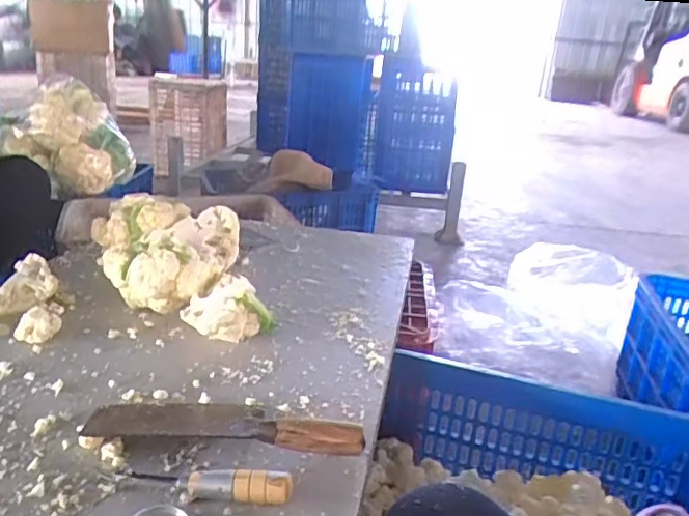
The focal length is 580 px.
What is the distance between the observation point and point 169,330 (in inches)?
29.89

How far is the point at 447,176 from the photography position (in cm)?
273.9

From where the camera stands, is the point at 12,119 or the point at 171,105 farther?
the point at 171,105

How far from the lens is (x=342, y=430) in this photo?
545 millimetres

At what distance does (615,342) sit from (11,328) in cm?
126.7

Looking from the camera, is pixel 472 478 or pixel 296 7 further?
pixel 296 7

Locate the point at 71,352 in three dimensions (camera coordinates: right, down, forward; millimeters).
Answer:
(-334, 116, 684)

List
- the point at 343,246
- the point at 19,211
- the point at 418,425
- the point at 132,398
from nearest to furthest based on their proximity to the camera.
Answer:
the point at 132,398 < the point at 418,425 < the point at 343,246 < the point at 19,211

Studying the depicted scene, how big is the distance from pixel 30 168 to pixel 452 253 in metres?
1.55

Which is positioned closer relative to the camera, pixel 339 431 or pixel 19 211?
pixel 339 431

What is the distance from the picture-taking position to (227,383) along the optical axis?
65.2 centimetres

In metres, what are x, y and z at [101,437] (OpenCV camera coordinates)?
(-0.228, 0.169, 0.526)

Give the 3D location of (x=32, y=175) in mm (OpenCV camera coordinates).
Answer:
(-671, -178, 1200)

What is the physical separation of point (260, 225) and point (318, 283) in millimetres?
311

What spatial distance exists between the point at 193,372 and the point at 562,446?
0.49 m

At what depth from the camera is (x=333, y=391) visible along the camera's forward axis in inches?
25.69

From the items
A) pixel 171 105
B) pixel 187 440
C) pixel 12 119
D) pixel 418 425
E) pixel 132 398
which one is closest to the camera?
pixel 187 440

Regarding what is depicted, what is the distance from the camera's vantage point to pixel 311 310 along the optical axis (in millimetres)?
849

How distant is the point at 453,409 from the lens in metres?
0.81

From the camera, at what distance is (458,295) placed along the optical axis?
139.2cm

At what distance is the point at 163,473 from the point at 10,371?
0.26 meters

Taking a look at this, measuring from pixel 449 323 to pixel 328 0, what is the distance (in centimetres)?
100.3

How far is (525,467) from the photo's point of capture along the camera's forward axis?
80.5 centimetres
